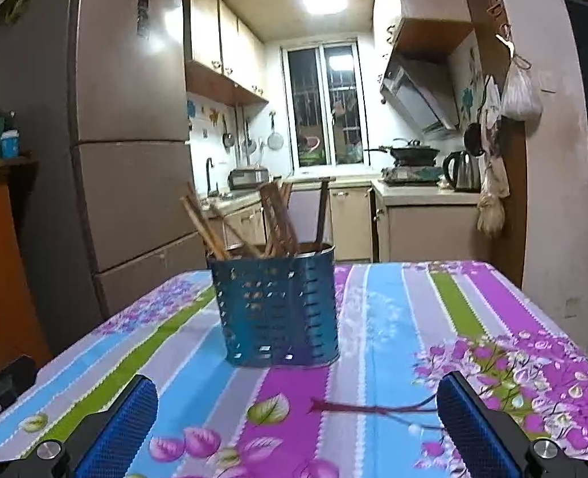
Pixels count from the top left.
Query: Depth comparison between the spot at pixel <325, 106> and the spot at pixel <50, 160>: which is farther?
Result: The spot at pixel <325, 106>
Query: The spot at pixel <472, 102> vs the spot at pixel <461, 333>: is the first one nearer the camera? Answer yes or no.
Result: No
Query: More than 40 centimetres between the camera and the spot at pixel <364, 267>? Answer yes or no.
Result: Yes
